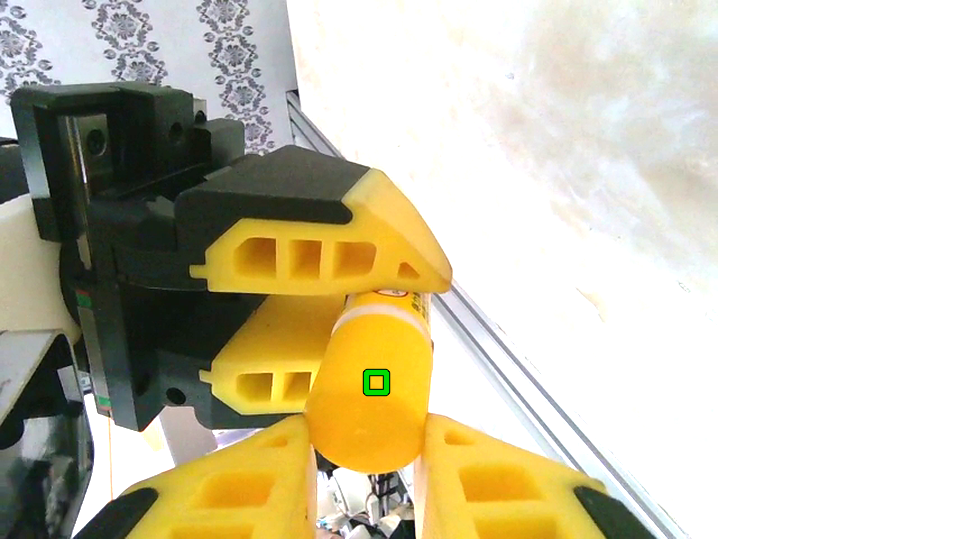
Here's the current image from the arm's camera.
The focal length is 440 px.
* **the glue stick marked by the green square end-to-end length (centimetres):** 4.1
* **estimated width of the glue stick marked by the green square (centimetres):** 2.3
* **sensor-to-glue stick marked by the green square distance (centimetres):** 8.3
